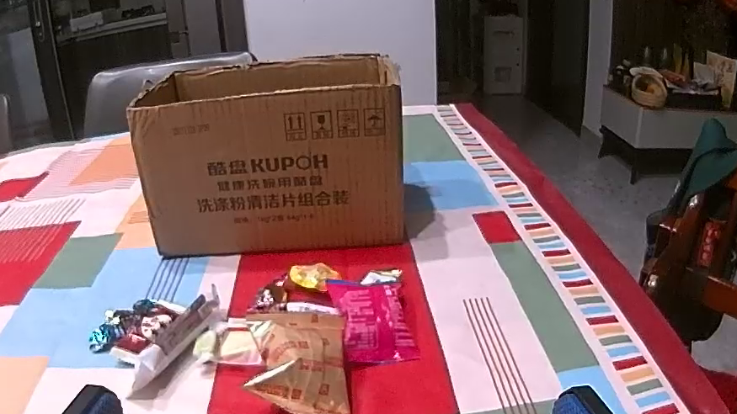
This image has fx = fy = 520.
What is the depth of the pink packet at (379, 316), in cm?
36.4
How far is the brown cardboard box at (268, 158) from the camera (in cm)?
44.7
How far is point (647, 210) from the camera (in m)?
1.948
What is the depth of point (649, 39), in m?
2.180
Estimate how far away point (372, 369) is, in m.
0.336
